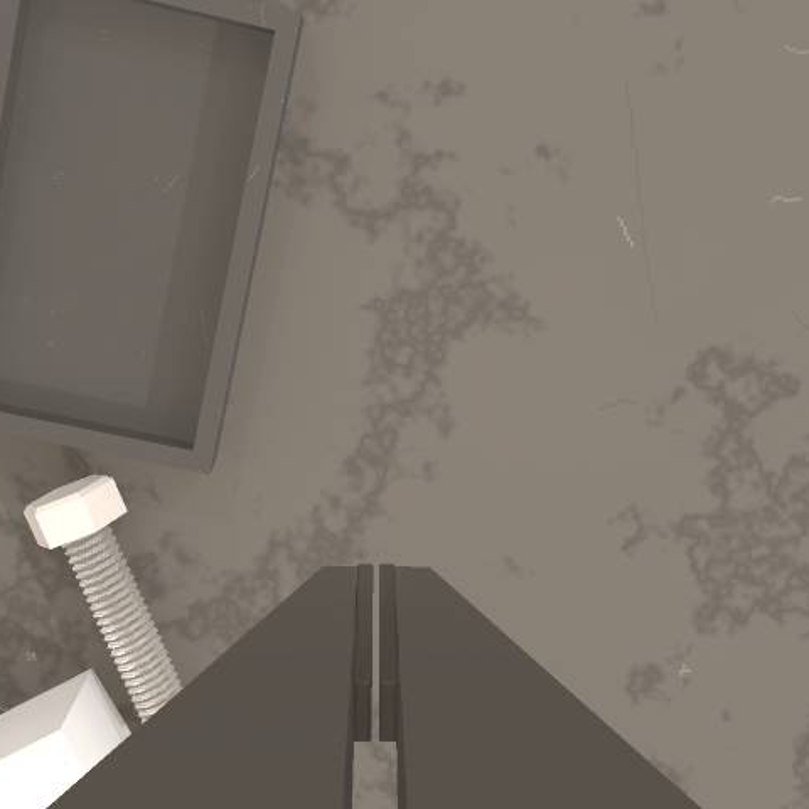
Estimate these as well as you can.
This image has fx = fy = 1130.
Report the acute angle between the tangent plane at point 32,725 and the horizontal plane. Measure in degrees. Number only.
90
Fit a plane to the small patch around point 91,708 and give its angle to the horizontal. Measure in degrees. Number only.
90
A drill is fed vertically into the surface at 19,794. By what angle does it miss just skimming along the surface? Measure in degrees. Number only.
90
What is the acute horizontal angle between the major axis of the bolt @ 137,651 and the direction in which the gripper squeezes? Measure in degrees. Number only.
69
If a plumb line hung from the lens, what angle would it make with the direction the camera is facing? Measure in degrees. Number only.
11
